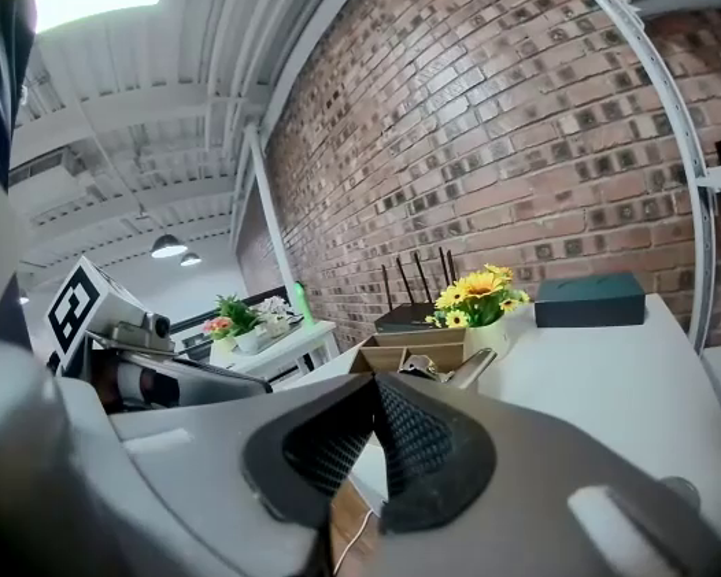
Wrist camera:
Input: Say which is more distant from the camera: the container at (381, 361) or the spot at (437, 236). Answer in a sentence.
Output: Between the container at (381, 361) and the spot at (437, 236), the one lying at greater depth is the spot at (437, 236).
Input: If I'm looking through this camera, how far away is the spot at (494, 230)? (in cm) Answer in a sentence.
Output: The range from the camera to the spot at (494, 230) is 51.6 cm.
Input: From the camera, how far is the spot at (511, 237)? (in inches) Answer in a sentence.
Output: Looking through the camera, the spot at (511, 237) is about 18.9 in away.
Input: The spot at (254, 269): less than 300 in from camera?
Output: yes
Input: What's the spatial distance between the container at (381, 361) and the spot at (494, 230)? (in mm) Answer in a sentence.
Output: The distance from the container at (381, 361) to the spot at (494, 230) is 485 mm.
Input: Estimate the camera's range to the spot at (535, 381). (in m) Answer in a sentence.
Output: From the lens, the spot at (535, 381) is about 0.254 m away.
